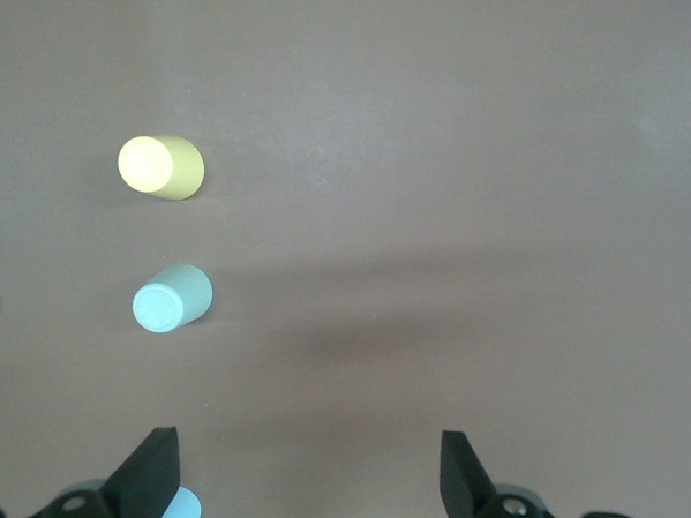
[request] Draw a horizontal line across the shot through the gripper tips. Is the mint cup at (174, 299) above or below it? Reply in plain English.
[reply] The mint cup at (174, 299) appears above the gripper tips in the shot.
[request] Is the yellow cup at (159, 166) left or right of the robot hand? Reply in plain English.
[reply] I'd say left.
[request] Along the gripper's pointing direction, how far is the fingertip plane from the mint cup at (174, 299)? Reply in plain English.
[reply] That'd be 0.323 m.
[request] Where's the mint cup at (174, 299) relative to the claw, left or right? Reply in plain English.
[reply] Looks like left.
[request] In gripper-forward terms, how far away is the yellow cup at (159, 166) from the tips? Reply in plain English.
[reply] It's 0.317 m.
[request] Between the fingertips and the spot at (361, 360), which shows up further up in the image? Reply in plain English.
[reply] The spot at (361, 360) is further up in the image.
